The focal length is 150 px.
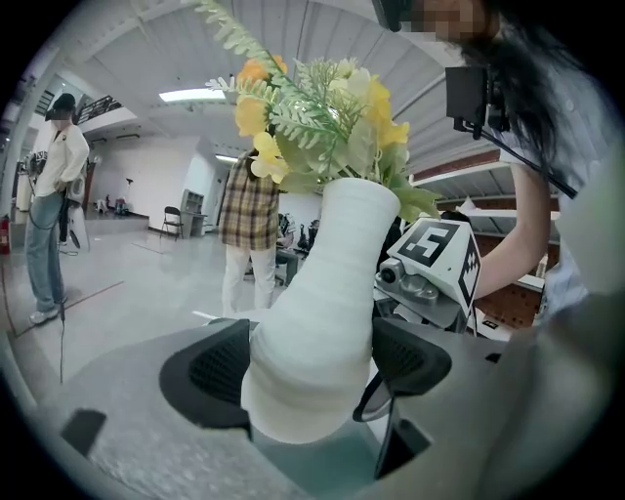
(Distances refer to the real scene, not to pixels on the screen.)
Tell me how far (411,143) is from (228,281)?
3350 millimetres

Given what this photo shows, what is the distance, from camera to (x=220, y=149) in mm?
3531

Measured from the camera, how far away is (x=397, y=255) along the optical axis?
0.157 metres

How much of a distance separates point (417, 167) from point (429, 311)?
3.470 metres

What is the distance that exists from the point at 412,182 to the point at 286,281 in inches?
92.38

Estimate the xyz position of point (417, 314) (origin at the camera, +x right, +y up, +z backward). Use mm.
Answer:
(98, -63, -114)

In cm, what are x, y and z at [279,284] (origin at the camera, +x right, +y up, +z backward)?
(-55.3, -62.6, -238.7)

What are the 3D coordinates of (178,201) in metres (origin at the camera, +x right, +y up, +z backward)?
(-3.560, 1.211, -2.998)

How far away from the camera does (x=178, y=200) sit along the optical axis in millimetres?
2991

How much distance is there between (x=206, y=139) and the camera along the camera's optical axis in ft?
9.917

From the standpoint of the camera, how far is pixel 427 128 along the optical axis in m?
1.523

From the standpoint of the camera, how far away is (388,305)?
5.86 inches

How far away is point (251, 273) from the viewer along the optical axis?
237.9 cm

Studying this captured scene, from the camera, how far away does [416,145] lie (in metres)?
2.015

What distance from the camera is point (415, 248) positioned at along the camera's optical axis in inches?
5.79
